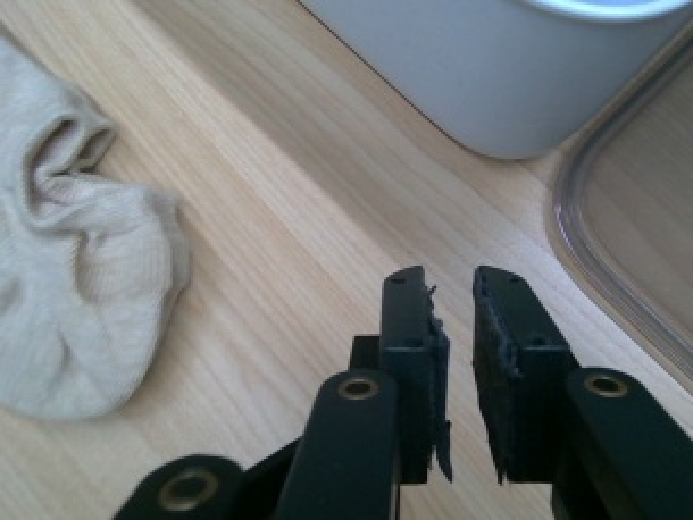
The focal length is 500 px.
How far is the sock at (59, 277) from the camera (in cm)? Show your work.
True span ~ 11.5 cm
Endpoints: (59, 80), (59, 418)
Span in pixels = 418 - 80 = 338 px
Distance from the camera = focal length * true span / span in pixels = 500 * 11.5 / 338 = 17.0 cm
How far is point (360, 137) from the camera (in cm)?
17.4
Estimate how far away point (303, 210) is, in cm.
16.7
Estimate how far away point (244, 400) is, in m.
0.153
